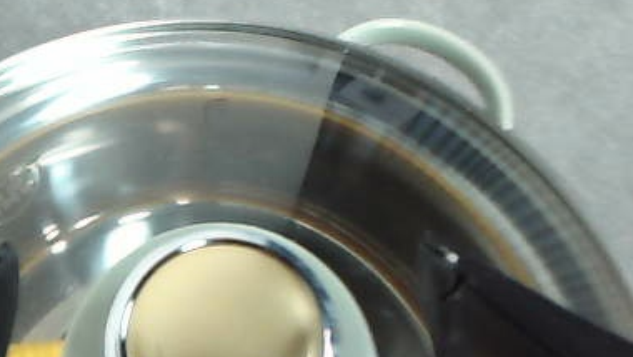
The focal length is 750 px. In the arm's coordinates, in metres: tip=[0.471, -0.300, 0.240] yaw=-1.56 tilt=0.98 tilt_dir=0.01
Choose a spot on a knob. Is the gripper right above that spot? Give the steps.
Knob: pixel (224, 334)
Spot straight below the gripper: (219, 312)
Error right in the picture ≈ 0.001 m
Error up in the picture ≈ -0.005 m
Picture right, in the arm's axes = (cos(yaw), sin(yaw)) = (cos(-1.56), sin(-1.56)) = (0.011, -1.000)
Picture up, in the arm's axes = (-sin(yaw), cos(yaw)) = (1.000, 0.011)
Move = error right × picture right + error up × picture up = 0.001 × (0.011, -1.000) + (-0.005) × (1.000, 0.011) = (-0.005, -0.001) m
Goal = tip + move = (0.471, -0.300) + (-0.005, -0.001) = (0.466, -0.301) m
Distance to move = √((-0.005)² + (-0.001)²) = 0.005 m
Lined up (within 0.02 m)? 0.005 < 0.02, so yes
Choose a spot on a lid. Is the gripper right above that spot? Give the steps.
Lid: pixel (174, 112)
Spot straight below the gripper: (219, 312)
Error right in the picture ≈ -0.015 m
Error up in the picture ≈ 0.096 m
Picture right, in the arm's axes = (cos(yaw), sin(yaw)) = (cos(-1.56), sin(-1.56)) = (0.011, -1.000)
Picture up, in the arm's axes = (-sin(yaw), cos(yaw)) = (1.000, 0.011)
Move = error right × picture right + error up × picture up = -0.015 × (0.011, -1.000) + 0.096 × (1.000, 0.011) = (0.096, 0.016) m
Goal = tip + move = (0.471, -0.300) + (0.096, 0.016) = (0.567, -0.284) m
Distance to move = √(0.096² + 0.016²) = 0.097 m
Lined up (within 0.02 m)? 0.097 ≥ 0.02, so no
